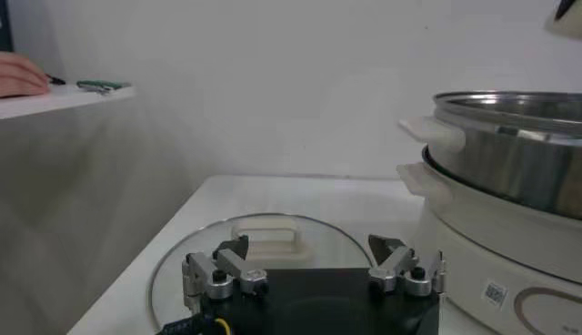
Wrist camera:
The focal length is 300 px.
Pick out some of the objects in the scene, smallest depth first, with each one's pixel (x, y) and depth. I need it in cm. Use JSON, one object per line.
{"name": "stainless steel steamer pot", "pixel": [525, 148], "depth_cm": 23.6}
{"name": "white electric cooker", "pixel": [516, 269], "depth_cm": 26.2}
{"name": "glass pot lid", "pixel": [275, 240], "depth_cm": 37.7}
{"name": "white shelf", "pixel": [67, 96], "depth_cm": 42.3}
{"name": "green tool", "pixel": [101, 86], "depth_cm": 48.7}
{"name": "white electric cooker", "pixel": [359, 208], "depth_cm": 56.4}

